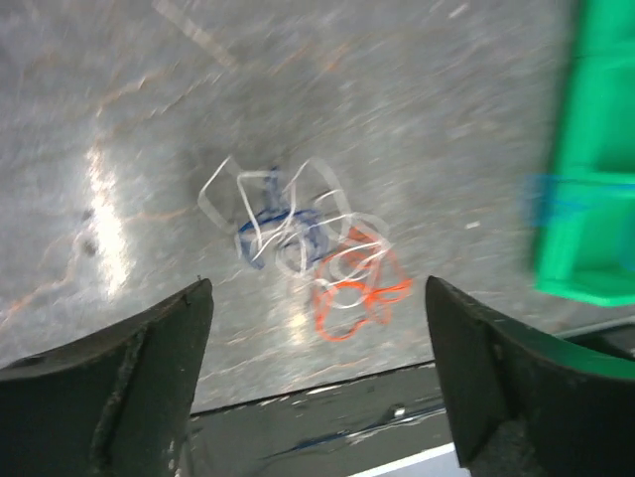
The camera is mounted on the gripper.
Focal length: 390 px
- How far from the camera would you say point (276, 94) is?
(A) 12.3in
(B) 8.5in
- (A) 12.3in
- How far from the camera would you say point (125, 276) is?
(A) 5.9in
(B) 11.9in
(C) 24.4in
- (B) 11.9in
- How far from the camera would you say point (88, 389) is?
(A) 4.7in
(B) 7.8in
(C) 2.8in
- (C) 2.8in
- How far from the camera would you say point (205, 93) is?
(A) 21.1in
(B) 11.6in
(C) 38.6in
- (B) 11.6in
